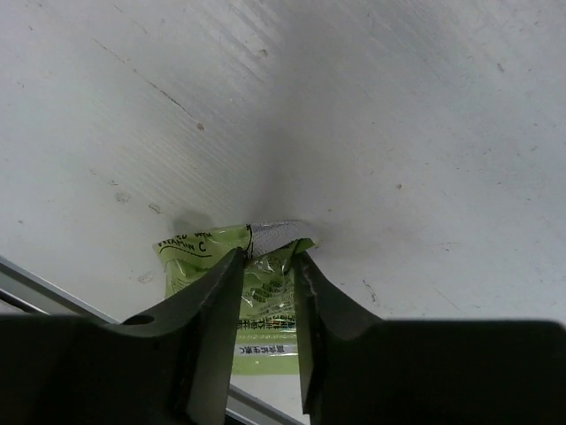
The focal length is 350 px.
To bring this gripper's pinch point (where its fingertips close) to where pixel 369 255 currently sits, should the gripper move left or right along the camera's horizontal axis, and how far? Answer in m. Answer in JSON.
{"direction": "right", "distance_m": 0.042}

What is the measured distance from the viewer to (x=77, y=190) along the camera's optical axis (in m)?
0.15

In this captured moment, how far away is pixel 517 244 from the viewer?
0.13m

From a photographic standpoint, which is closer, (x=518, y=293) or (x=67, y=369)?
(x=67, y=369)

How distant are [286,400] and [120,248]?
0.16 m

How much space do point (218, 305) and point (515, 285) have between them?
4.78 inches

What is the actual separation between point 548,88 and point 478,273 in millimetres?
74

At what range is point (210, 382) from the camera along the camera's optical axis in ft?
0.27

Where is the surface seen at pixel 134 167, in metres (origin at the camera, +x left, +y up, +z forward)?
(0.059, 0.020, 0.138)

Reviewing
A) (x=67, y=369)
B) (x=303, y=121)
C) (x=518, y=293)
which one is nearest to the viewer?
(x=67, y=369)

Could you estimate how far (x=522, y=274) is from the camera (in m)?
0.14

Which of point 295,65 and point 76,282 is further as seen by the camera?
point 76,282

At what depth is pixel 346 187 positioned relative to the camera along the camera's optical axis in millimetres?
126

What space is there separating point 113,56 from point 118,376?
10.4 centimetres

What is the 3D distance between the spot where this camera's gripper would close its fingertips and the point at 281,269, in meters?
0.008

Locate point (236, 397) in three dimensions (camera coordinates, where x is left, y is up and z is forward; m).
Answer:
(0.035, -0.134, 0.257)

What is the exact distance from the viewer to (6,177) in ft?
0.51

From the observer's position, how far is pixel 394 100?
103 mm

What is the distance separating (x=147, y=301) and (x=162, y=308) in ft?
0.42

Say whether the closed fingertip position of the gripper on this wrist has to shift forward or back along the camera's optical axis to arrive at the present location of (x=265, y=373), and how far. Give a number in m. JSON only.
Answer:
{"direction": "forward", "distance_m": 0.023}

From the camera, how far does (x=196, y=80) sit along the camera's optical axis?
4.36 inches

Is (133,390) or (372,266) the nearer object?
(133,390)

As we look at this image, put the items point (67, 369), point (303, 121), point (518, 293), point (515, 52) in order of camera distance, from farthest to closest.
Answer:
1. point (518, 293)
2. point (303, 121)
3. point (515, 52)
4. point (67, 369)

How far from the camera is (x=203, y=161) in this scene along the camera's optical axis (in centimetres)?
13.0

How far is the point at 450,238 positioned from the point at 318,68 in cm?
8.0

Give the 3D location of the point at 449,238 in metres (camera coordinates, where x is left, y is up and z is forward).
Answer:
(-0.063, -0.008, 0.131)

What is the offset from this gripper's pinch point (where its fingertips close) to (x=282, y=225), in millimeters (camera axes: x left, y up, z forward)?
(-6, 14, -9)
